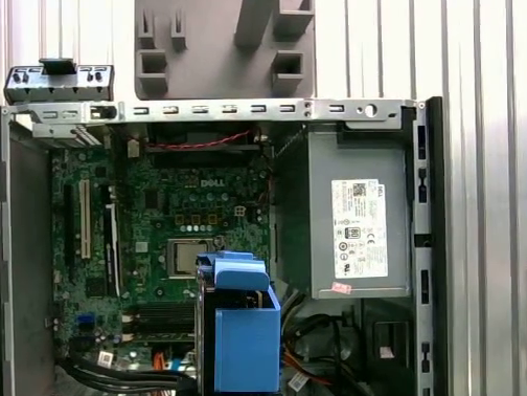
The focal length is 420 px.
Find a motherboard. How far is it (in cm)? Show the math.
Position in the image: (137, 207)
Opposite edges: (53, 249), (269, 249)
Size in the image = 269 − 53 = 216 px
Physical size ≈ 24.1 cm
Distance = focal length × physical size / size in the image = 420 × 24.1 / 216 = 46.9 cm
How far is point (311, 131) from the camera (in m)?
0.326
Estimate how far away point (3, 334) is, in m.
0.310
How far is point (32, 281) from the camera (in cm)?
40.9
